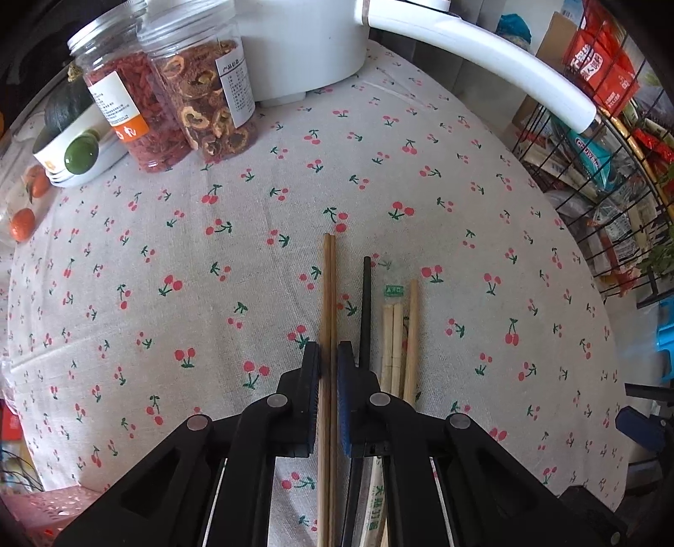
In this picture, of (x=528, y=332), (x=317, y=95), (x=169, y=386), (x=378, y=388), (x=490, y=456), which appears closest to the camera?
(x=490, y=456)

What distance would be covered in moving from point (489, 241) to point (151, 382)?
235 millimetres

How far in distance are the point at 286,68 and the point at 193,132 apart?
0.292ft

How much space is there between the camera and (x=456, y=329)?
0.135 metres

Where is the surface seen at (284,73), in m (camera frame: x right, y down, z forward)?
(-0.040, -0.161, 0.159)

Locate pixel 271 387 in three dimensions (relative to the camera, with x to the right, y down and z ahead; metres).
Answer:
(-0.033, 0.058, 0.120)

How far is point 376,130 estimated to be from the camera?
0.189 m

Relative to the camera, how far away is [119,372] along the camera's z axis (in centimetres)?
11.2

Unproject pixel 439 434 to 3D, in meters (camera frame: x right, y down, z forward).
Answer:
(0.031, 0.048, 0.062)

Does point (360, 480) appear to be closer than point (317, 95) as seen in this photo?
Yes

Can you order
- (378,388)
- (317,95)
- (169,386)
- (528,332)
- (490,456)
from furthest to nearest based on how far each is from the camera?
(317,95) → (528,332) → (169,386) → (378,388) → (490,456)

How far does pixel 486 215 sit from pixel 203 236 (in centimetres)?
19.5

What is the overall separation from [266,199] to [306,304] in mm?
74

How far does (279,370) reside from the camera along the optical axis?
0.405ft

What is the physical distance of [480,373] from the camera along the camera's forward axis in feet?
0.412

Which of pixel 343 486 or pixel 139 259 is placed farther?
pixel 139 259

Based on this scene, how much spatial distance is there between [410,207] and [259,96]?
15.3cm

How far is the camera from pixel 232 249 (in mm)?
145

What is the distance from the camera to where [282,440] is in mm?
61

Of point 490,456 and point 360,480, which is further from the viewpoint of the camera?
point 360,480

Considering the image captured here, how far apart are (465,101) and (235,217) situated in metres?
1.025

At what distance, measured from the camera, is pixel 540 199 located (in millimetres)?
177

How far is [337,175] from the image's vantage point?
16.8cm
